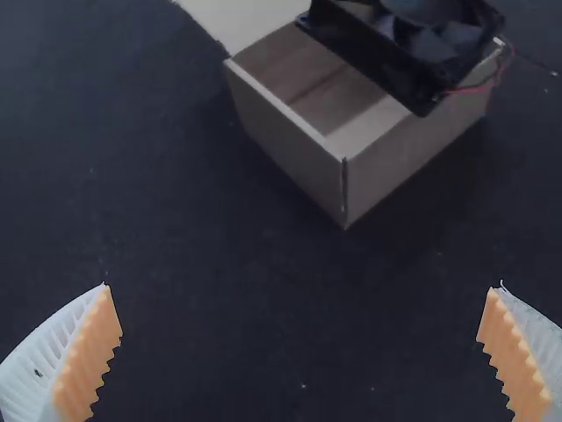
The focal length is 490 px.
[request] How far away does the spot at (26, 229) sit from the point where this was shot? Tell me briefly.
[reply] It's 386 millimeters away.
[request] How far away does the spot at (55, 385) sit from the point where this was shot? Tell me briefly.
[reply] Depth: 89 millimeters.
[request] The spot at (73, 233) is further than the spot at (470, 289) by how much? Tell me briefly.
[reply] 50 millimeters more distance.
